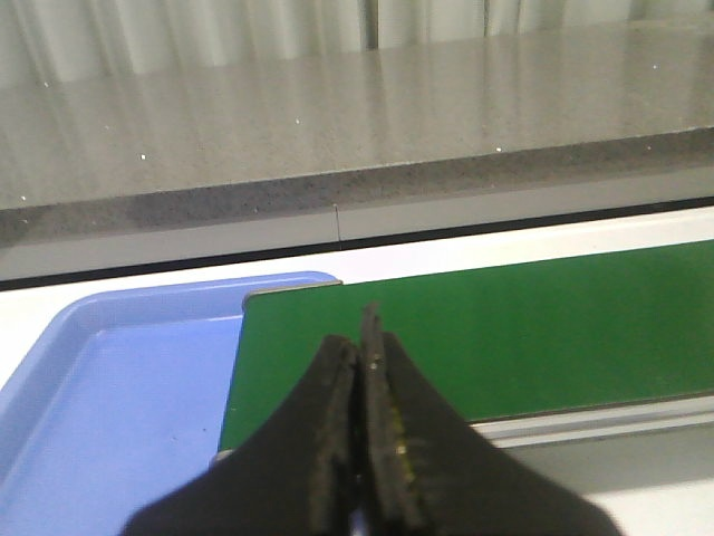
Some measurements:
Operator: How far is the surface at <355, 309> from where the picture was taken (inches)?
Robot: Somewhere near 15.7 inches.
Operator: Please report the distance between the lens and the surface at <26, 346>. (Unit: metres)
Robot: Looks like 0.503 metres.
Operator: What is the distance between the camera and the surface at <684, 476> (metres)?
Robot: The depth is 0.338 metres.
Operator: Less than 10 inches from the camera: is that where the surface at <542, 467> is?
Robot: No
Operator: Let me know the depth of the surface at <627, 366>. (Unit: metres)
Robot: Approximately 0.324 metres.
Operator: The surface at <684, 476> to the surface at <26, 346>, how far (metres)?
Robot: Looks like 0.532 metres.
